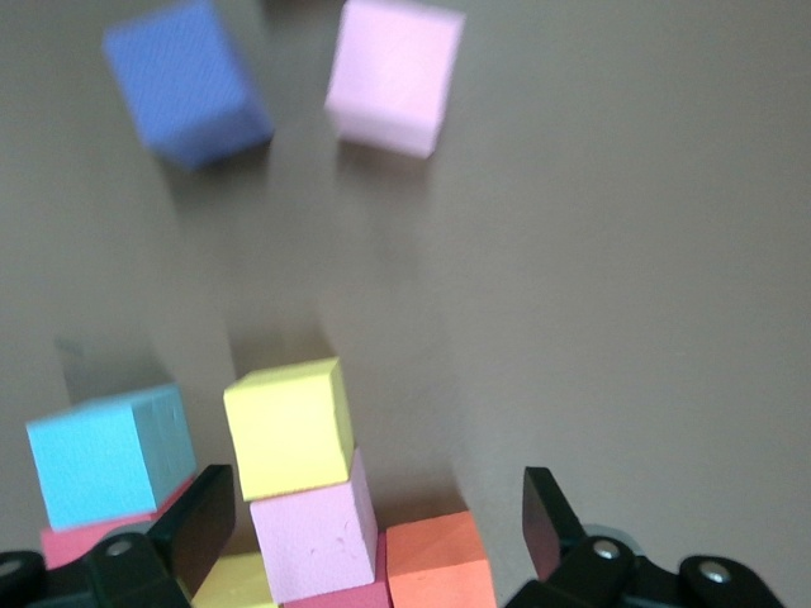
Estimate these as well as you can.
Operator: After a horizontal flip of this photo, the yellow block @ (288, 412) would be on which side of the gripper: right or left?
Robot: right
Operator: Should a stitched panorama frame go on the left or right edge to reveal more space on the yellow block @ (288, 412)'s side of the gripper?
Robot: left
